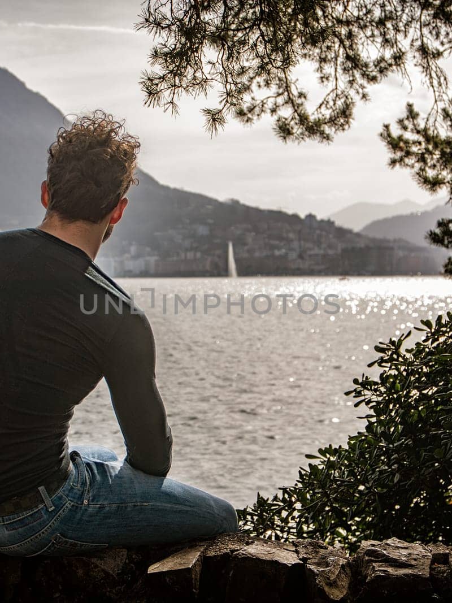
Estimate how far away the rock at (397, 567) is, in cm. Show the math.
Endpoints: (353, 569), (430, 569)
Real size: about 18.8 cm
Apparent size = 430 - 353 = 77 px
Focal length: about 690 px
Distance from the camera = focal length * real size / apparent size = 690 * 18.8 / 77 = 168.5 cm
